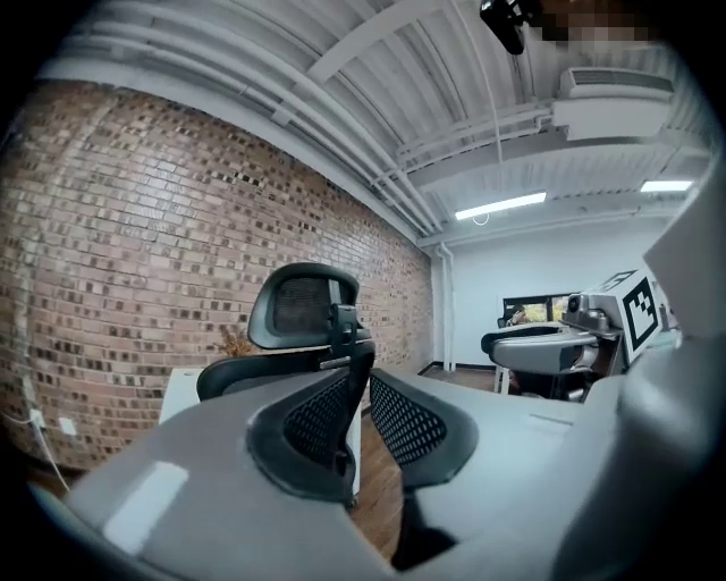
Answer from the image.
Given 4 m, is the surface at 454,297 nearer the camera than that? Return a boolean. true
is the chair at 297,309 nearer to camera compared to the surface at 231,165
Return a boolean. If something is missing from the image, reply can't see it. true
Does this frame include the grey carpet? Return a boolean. false
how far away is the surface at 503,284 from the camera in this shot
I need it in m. About 2.601 m from the camera.
